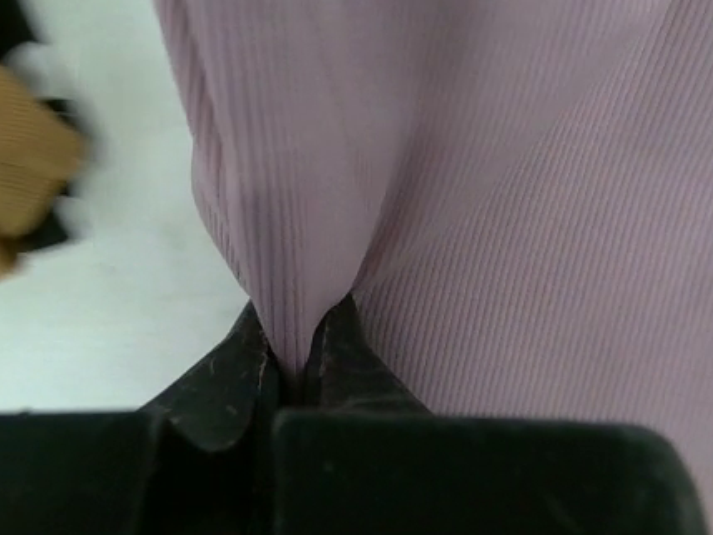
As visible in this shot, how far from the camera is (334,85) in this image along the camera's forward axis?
0.408ft

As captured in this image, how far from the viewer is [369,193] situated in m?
0.140

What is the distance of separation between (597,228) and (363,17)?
0.075 metres

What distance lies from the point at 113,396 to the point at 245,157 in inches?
6.60

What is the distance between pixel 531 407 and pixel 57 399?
0.611 ft

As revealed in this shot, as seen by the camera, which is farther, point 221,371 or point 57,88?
point 57,88

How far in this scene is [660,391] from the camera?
0.565ft

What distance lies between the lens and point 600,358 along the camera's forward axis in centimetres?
17.0

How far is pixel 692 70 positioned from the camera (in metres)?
0.148

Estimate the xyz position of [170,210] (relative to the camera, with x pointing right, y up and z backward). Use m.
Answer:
(-0.061, 0.019, -0.211)

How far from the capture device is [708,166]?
6.08 inches

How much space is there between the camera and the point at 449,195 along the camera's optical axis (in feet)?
0.510

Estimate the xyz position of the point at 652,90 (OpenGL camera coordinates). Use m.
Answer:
(0.068, 0.041, -0.149)

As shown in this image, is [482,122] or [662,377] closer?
[482,122]

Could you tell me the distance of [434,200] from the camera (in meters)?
0.154

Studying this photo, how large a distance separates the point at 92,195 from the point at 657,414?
0.185m

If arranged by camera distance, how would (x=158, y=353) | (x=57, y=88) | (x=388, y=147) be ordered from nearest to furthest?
(x=388, y=147), (x=57, y=88), (x=158, y=353)

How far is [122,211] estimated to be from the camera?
0.218 meters

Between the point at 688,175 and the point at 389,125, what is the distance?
73 mm

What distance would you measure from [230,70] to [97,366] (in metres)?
0.172

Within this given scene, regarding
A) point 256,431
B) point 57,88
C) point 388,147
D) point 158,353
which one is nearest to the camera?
point 256,431

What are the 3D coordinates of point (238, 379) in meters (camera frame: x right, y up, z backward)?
(-0.017, -0.016, -0.093)
